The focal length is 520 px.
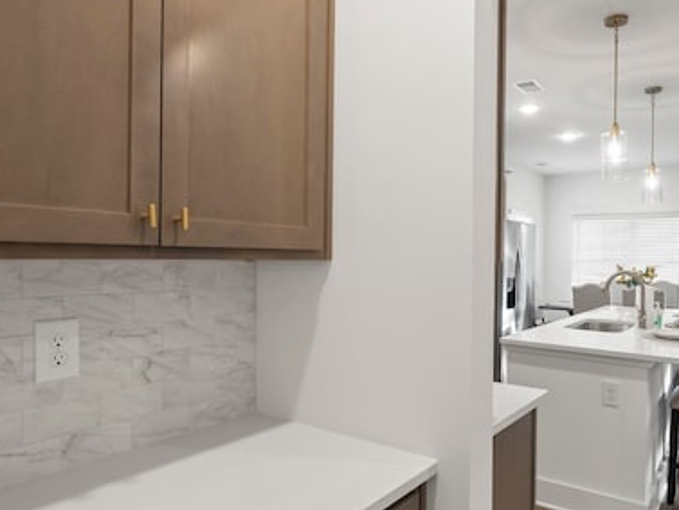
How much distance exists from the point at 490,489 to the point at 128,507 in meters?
0.78

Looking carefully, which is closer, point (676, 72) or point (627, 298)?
point (676, 72)

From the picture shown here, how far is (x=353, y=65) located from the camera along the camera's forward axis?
130 centimetres

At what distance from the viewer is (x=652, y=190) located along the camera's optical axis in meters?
4.14

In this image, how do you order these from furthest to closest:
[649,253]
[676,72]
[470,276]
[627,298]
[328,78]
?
1. [649,253]
2. [627,298]
3. [676,72]
4. [328,78]
5. [470,276]

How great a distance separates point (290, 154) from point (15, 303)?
0.63 meters

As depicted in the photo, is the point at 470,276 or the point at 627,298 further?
the point at 627,298

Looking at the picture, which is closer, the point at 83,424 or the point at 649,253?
the point at 83,424

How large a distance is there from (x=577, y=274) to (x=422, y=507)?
730 cm

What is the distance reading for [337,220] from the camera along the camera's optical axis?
4.42 ft

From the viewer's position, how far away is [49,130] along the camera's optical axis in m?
0.87

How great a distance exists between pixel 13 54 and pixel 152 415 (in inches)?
33.3

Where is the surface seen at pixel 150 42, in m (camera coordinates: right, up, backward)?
(-0.32, 0.37, -0.97)

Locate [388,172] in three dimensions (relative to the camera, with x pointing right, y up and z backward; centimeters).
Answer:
(12, 20, -124)

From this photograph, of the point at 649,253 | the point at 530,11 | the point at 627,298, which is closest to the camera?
the point at 530,11

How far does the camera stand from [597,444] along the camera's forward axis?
2477mm

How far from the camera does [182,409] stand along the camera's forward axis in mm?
1395

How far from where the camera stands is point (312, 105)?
128 cm

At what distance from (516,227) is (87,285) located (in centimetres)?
644

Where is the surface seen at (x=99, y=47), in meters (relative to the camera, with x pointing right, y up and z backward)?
(-0.38, 0.34, -0.92)

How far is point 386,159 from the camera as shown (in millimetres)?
1239

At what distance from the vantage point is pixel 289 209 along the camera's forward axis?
123 centimetres

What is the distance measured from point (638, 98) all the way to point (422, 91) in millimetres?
3639
